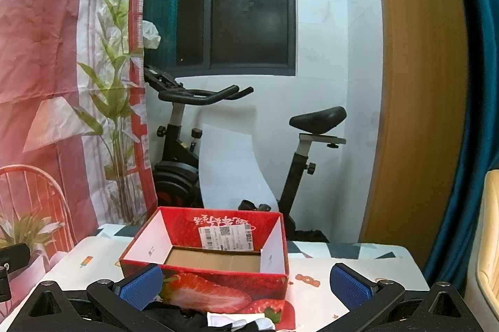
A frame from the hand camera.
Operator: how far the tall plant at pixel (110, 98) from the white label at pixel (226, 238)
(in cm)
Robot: approximately 62 centimeters
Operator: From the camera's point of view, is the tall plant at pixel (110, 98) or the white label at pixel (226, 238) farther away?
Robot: the tall plant
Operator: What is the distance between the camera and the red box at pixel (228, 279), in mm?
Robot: approximately 424 millimeters
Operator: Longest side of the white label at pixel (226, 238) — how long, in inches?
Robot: approximately 5 inches
